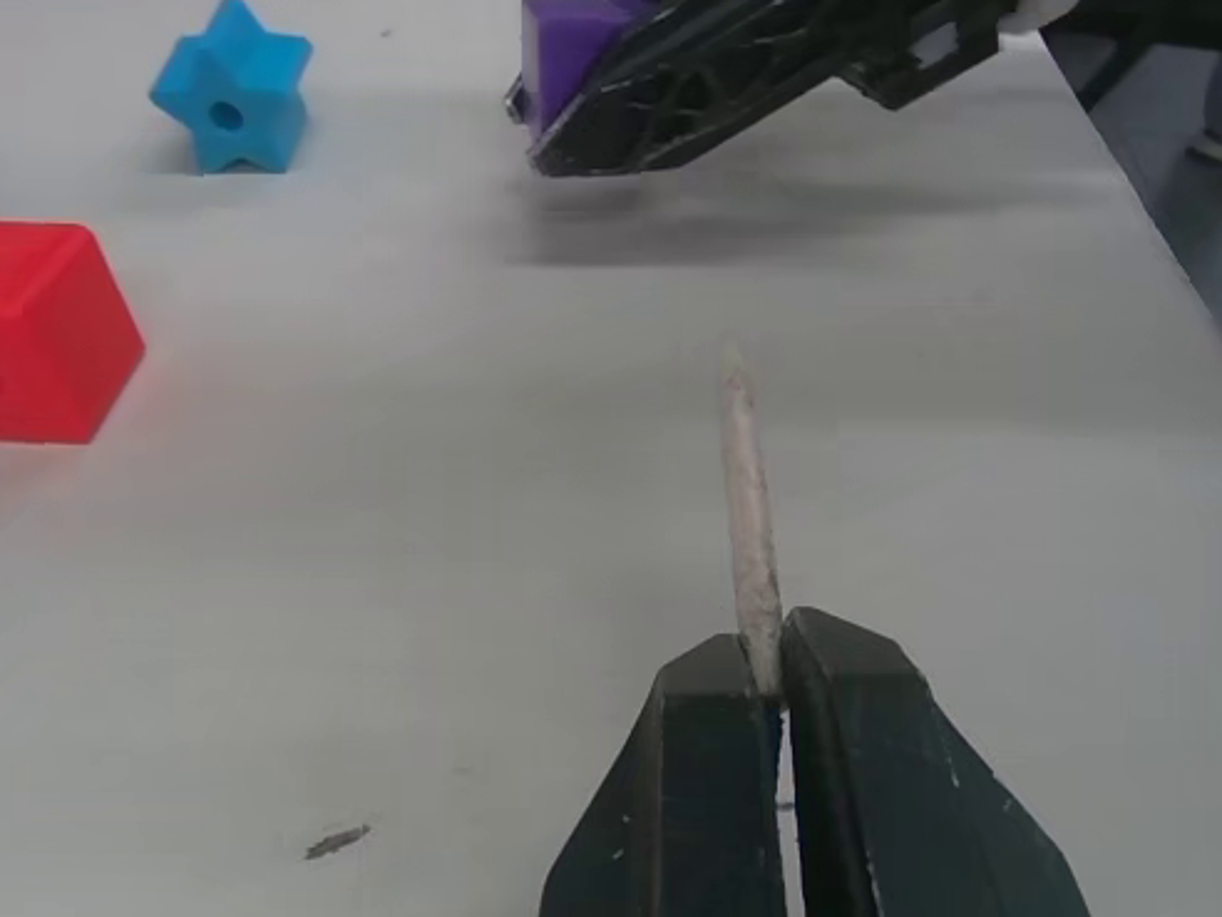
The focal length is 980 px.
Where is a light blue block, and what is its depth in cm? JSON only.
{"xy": [229, 78], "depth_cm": 22.4}
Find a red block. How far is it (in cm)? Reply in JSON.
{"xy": [16, 344], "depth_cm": 16.4}
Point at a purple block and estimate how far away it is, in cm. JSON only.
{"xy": [567, 23], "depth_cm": 18.9}
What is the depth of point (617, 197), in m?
0.237
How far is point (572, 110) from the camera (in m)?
0.191
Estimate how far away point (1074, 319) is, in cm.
21.1
